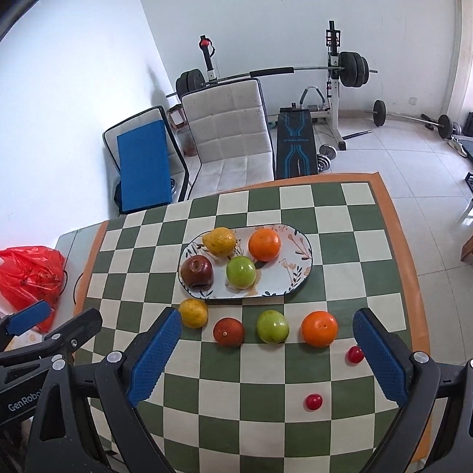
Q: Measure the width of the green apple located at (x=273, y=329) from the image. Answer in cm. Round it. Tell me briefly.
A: roughly 5 cm
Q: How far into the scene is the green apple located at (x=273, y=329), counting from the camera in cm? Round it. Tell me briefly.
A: Maybe 35 cm.
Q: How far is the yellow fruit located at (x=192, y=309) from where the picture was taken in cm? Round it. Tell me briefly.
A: I'd estimate 38 cm.
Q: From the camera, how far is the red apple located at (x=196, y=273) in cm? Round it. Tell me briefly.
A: Roughly 40 cm.
